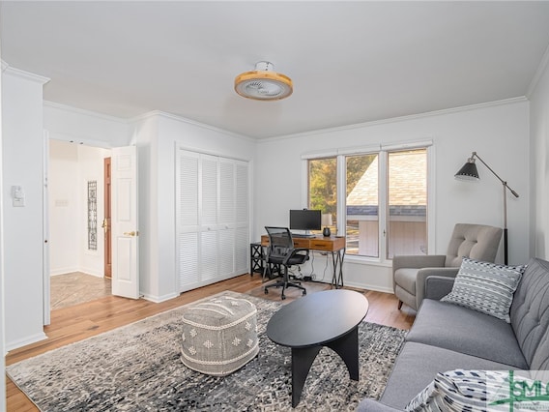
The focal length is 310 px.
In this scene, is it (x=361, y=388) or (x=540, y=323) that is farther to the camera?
(x=361, y=388)

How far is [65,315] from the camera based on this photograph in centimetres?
351

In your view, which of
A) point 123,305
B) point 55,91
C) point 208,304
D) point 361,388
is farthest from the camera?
point 123,305

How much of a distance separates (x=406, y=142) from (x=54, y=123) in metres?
4.41

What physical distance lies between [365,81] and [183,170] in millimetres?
2662

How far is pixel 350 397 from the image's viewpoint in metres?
2.00

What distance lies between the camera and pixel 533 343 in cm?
162

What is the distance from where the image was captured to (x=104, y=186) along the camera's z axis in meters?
5.21

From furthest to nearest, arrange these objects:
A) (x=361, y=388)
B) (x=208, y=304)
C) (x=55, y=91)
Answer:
(x=55, y=91) > (x=208, y=304) > (x=361, y=388)

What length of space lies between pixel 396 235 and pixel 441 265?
2.85ft

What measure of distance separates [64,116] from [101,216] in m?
2.06

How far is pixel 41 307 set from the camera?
9.81 feet

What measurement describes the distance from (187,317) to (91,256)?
4.06 m

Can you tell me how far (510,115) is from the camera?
352 centimetres

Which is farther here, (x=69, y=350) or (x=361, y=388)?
(x=69, y=350)

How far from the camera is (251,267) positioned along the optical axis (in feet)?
17.6

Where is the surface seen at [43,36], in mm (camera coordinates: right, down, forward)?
(-1660, -1222, 2216)

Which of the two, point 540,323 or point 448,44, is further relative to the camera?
point 448,44

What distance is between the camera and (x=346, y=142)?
4.70 m

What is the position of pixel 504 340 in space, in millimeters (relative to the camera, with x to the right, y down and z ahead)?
(1375, 807, 1825)

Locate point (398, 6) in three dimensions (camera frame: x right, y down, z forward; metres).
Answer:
(0.76, -1.22, 1.87)

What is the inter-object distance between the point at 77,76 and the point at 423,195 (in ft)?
13.9

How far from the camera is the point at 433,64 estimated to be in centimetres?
263
